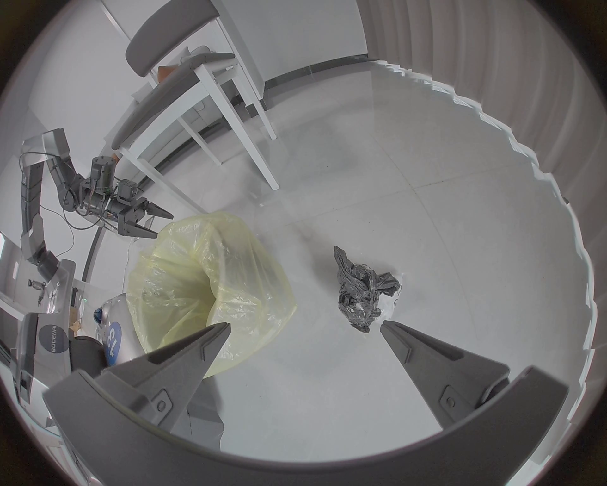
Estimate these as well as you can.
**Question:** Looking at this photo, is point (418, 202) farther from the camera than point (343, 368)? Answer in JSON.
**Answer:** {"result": true}

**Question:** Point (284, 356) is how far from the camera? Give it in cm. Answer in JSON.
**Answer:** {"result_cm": 33.0}

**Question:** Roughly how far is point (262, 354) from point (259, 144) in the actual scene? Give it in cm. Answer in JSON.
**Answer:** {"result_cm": 87.8}

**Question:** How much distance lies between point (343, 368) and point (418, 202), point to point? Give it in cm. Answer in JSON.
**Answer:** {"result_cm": 43.5}

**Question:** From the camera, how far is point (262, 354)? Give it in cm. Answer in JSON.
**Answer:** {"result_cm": 34.5}

